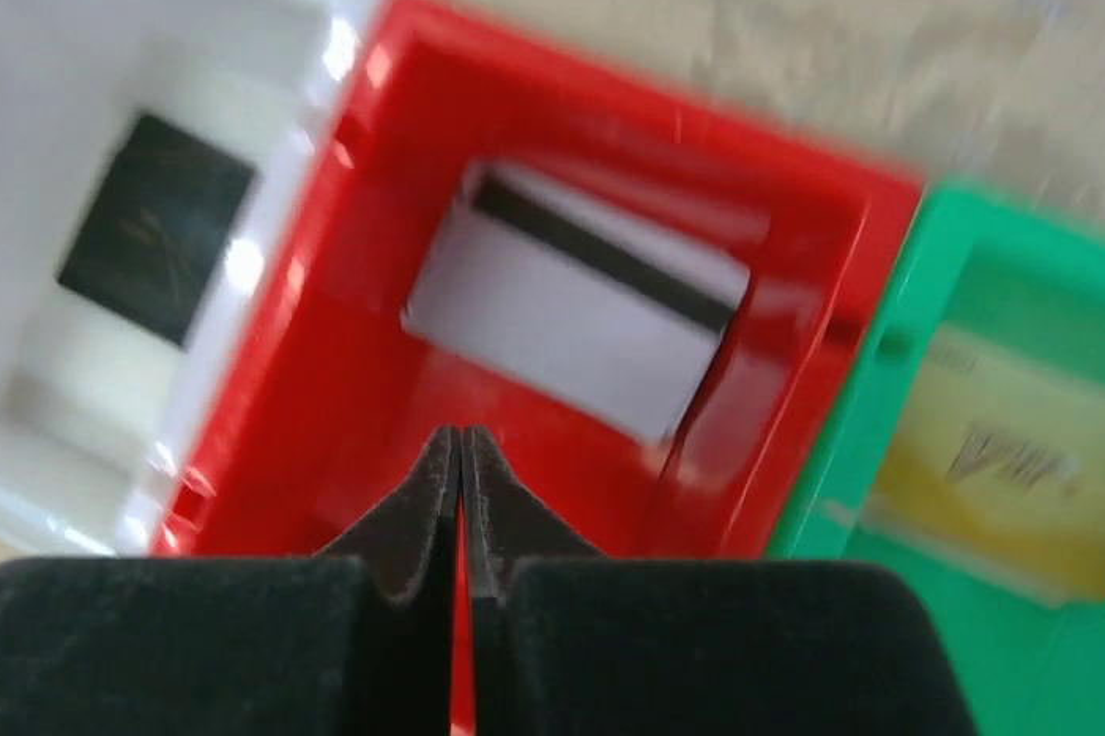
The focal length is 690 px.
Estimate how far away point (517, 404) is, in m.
0.221
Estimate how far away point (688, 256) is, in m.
0.208
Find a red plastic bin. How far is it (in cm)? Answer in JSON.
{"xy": [341, 390], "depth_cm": 20.0}
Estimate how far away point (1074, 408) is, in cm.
19.2
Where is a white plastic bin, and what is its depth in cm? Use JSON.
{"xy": [11, 397], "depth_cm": 24.5}
